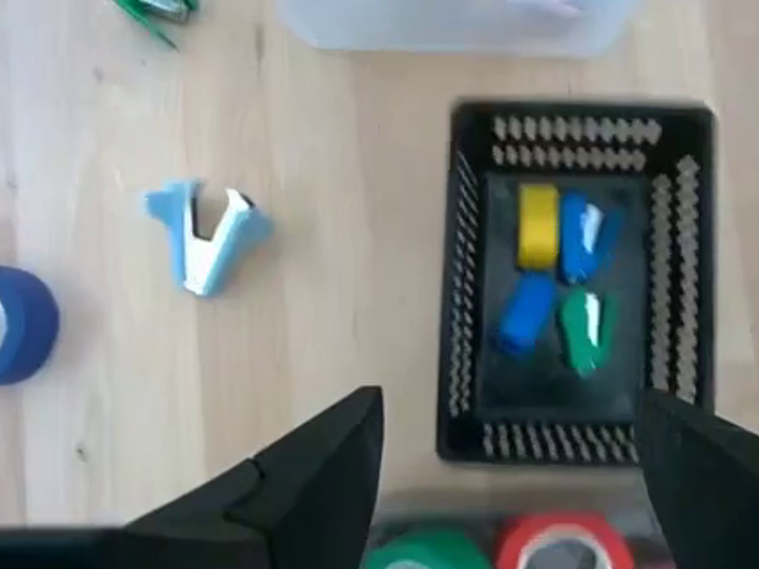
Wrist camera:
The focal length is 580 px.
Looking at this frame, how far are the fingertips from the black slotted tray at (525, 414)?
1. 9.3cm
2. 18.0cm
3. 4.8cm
2

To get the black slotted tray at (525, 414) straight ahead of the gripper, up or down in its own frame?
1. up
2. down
2

